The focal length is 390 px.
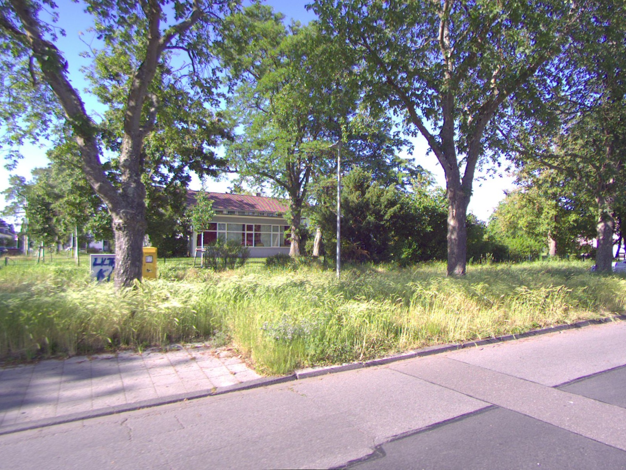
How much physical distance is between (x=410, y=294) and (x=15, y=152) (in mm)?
8866

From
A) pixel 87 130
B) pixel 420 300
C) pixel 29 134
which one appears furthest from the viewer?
pixel 29 134

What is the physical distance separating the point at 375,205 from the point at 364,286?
42.0ft

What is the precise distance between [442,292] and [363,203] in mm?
12683

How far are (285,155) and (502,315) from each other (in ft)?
79.8

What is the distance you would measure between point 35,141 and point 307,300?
7181 millimetres

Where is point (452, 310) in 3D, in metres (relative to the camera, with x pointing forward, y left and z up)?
(7.39, -2.68, -1.40)

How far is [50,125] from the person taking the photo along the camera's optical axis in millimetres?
8690

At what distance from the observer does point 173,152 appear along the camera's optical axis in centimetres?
1269

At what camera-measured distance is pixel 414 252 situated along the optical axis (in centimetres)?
2253

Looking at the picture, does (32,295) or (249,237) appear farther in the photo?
(249,237)

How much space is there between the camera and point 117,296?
6.18 meters

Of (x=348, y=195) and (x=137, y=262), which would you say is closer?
(x=137, y=262)

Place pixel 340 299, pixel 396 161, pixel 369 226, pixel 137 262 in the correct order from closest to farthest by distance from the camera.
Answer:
1. pixel 137 262
2. pixel 340 299
3. pixel 369 226
4. pixel 396 161

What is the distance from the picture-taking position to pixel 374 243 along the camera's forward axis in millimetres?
21475

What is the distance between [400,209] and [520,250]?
500 inches

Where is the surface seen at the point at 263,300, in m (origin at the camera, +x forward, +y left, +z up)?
(6.59, 0.86, -1.09)

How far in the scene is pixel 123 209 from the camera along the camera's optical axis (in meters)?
6.36

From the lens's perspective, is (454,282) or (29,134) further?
(29,134)

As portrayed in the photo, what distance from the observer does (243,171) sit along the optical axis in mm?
29163

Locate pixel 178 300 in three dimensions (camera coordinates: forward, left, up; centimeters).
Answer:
(639, 223, -106)

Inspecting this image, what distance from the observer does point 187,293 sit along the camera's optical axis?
652cm

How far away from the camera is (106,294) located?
6471 millimetres
